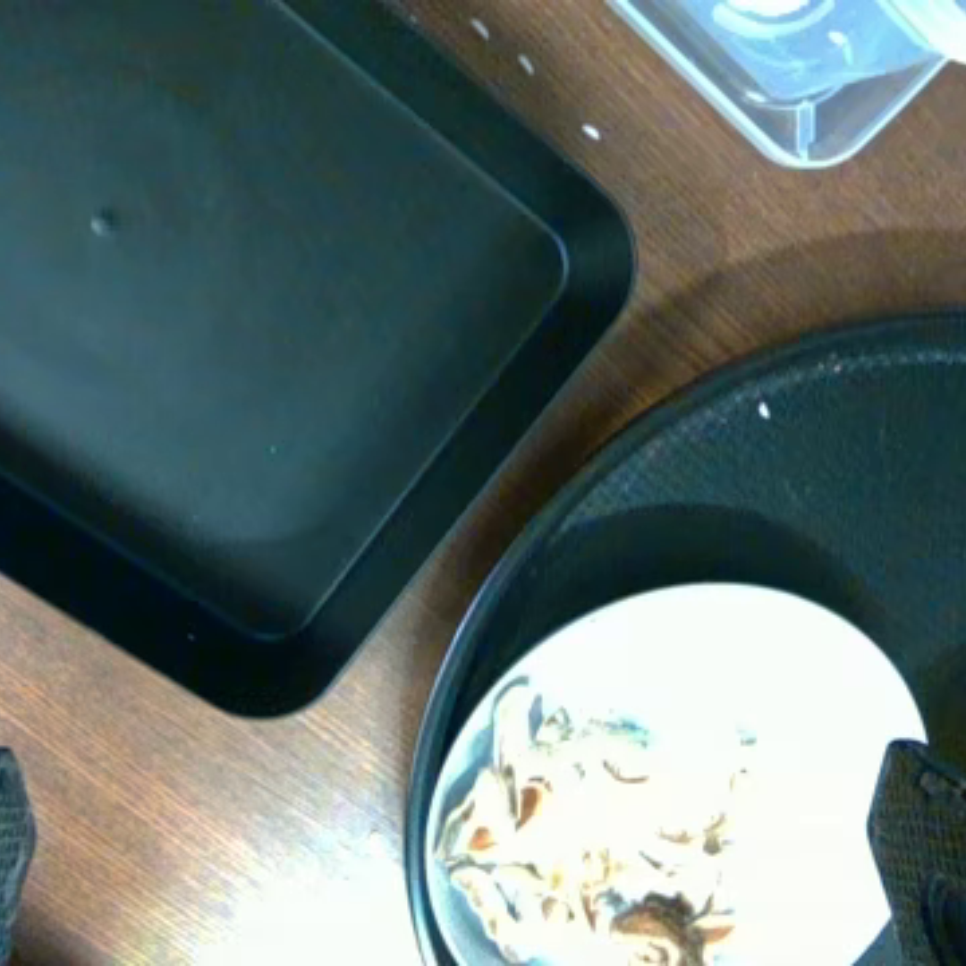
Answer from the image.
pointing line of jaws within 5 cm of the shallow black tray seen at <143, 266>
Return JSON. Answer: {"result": false}
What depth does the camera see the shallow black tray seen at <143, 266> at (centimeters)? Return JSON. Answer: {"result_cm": 26.8}
